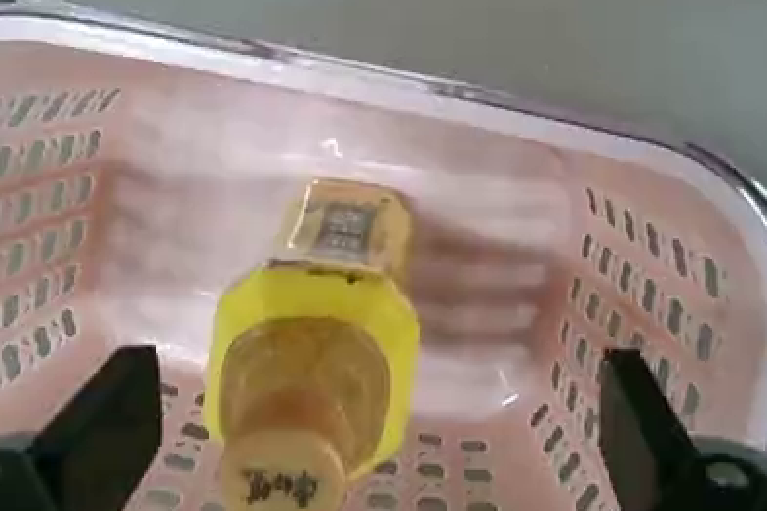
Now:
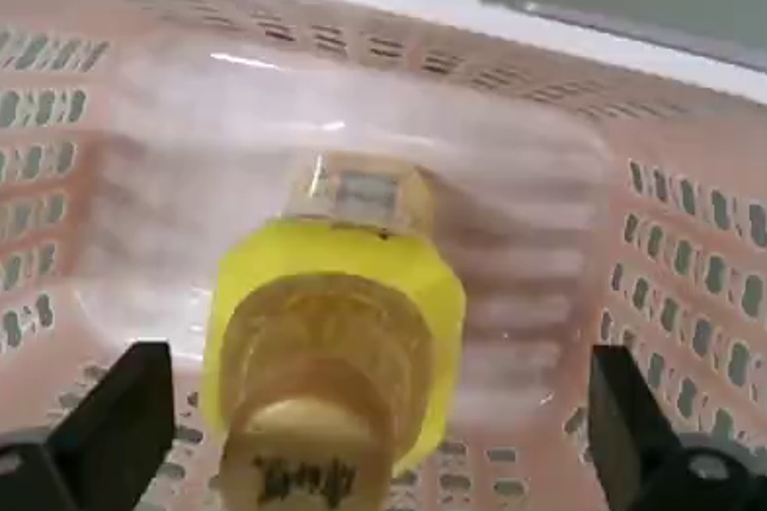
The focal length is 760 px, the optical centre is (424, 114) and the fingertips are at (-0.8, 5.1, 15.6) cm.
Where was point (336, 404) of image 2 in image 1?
[306, 427]
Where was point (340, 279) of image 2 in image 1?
[313, 321]
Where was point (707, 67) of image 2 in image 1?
[617, 143]
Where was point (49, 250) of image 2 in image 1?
[72, 270]
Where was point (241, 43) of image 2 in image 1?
[236, 87]
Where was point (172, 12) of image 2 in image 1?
[175, 72]
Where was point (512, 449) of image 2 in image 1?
[483, 440]
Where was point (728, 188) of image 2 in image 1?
[657, 223]
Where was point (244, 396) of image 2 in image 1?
[237, 417]
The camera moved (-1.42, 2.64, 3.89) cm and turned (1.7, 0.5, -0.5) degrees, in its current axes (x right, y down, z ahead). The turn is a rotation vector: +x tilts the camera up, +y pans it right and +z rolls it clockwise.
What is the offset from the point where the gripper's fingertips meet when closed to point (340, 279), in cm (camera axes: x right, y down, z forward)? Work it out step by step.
Same point in image 1: (313, 321)
Lens distortion: small
With the camera's turn undone = (313, 321) rotated by (-1.7, -0.5, 0.5) degrees = (303, 345)
Parallax in y = 345 − 279 = 66 px
Pixels from centre = 345 − 114 = 231 px
Depth = (focal length × move down − pixels from centre × move ahead) / parallax = (760 × 2.64 − 231 × 3.89) / 66 = (2006.4 − 898.59) / 66 = 1107.81 / 66 = 16.8 cm
Right of the camera = (x − centre x) × depth / focal length = (340 − 424) × 16.8 / 760 = -1.9 cm
Down from the camera = (y − centre y) × depth / focal length = (279 − 114) × 16.8 / 760 = 3.6 cm
Offset = (right, down, depth) − fingertips = (-1.9, 3.6, 16.8) − (-0.8, 5.1, 15.6) = (-1.1, -1.5, 1.2) cm
Between the fingers? maybe
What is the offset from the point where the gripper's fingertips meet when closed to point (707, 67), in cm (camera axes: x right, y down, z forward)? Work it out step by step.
Same point in image 1: (617, 143)
Lens distortion: small
With the camera's turn undone = (617, 143) rotated by (-1.7, -0.5, 0.5) degrees = (610, 167)
Parallax in y = 167 − 67 = 100 px
Pixels from centre = 167 − 114 = 53 px
Depth = (focal length × move down − pixels from centre × move ahead) / parallax = (760 × 2.64 − 53 × 3.89) / 100 = (2006.4 − 206.17) / 100 = 1800.23 / 100 = 18.0 cm
Right of the camera = (x − centre x) × depth / focal length = (707 − 424) × 18.0 / 760 = 6.7 cm
Down from the camera = (y − centre y) × depth / focal length = (67 − 114) × 18.0 / 760 = -1.1 cm
Offset = (right, down, depth) − fingertips = (6.7, -1.1, 18.0) − (-0.8, 5.1, 15.6) = (7.5, -6.2, 2.4) cm
Between the fingers? no
